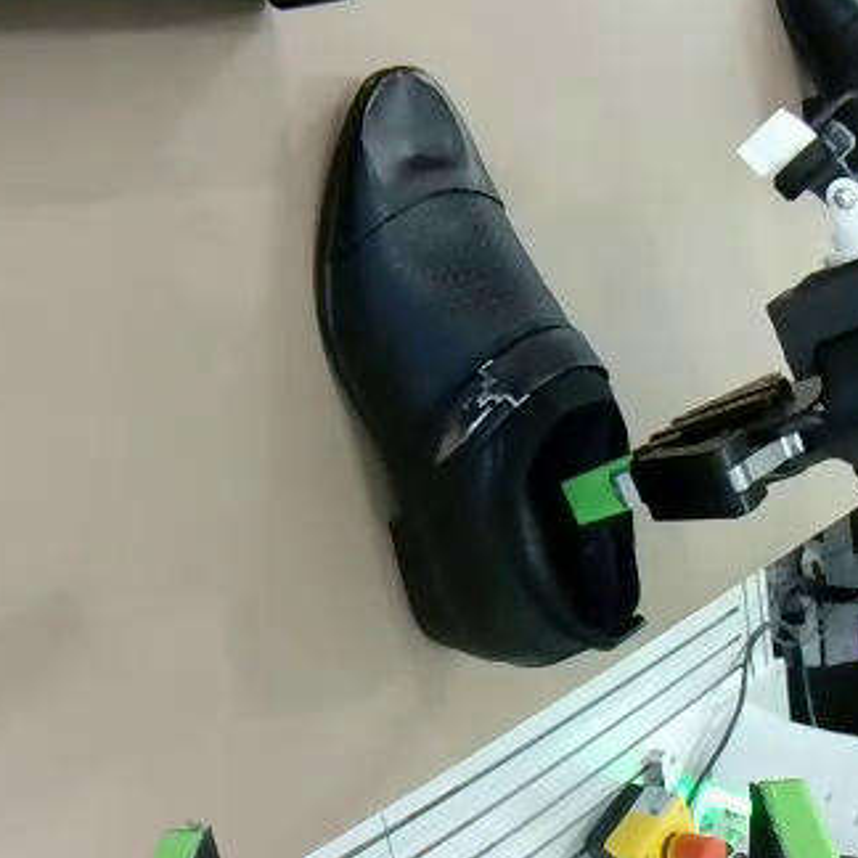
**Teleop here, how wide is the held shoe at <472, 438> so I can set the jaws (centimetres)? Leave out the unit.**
10.3

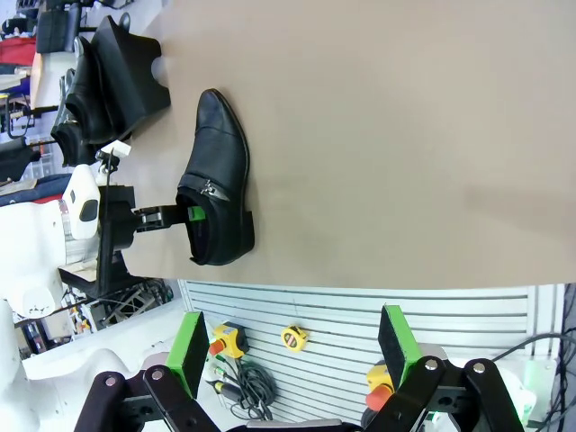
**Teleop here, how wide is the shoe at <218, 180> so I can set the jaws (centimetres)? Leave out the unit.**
10.5

